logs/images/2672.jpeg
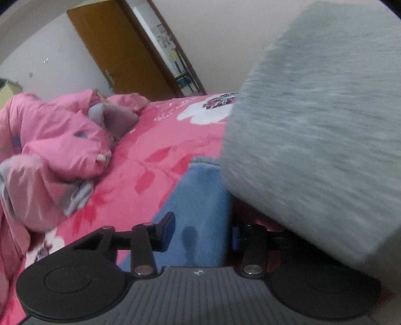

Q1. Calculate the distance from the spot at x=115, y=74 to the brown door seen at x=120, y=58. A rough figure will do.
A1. 233 millimetres

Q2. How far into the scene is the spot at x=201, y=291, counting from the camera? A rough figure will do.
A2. 47 millimetres

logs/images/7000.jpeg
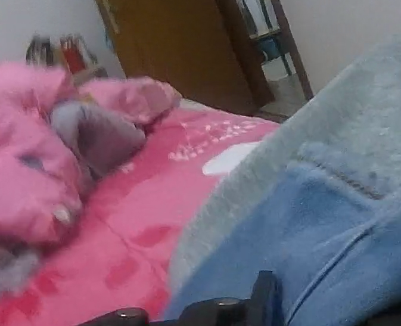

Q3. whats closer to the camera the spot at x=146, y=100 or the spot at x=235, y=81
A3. the spot at x=146, y=100

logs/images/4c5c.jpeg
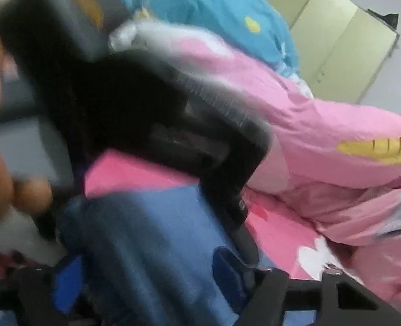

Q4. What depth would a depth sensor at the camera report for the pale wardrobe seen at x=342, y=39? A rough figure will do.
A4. 1865 millimetres

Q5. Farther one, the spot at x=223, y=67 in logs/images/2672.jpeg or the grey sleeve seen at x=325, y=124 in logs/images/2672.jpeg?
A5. the spot at x=223, y=67 in logs/images/2672.jpeg

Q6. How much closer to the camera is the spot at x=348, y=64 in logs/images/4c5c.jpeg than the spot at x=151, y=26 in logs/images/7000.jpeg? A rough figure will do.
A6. 329 millimetres

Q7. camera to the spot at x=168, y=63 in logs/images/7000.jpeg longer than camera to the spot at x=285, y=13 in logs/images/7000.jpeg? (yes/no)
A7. yes

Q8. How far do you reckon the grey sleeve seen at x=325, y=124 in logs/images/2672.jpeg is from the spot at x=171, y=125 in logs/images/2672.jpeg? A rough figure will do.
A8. 399 millimetres

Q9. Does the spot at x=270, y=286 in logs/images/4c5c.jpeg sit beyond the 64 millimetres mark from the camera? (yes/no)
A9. yes

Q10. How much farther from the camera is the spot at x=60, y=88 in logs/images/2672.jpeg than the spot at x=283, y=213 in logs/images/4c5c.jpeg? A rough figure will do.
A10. 1009 millimetres

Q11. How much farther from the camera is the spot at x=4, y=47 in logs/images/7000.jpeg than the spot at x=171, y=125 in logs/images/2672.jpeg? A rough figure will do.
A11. 1821 millimetres

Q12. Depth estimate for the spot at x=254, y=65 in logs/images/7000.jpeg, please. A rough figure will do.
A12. 2590 millimetres

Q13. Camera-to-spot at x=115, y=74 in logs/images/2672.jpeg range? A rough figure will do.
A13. 1646 millimetres

